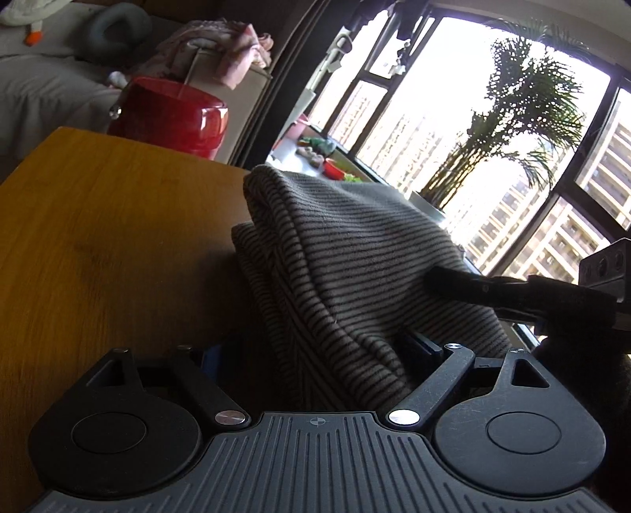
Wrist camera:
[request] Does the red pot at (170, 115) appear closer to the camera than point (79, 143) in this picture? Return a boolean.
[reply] False
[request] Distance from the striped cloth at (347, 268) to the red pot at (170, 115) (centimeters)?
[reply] About 47.7 cm
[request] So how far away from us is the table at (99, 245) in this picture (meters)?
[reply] About 0.156 m
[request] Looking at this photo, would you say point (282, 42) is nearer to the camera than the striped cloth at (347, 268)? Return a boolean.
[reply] False
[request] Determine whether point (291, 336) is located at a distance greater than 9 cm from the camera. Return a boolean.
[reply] True
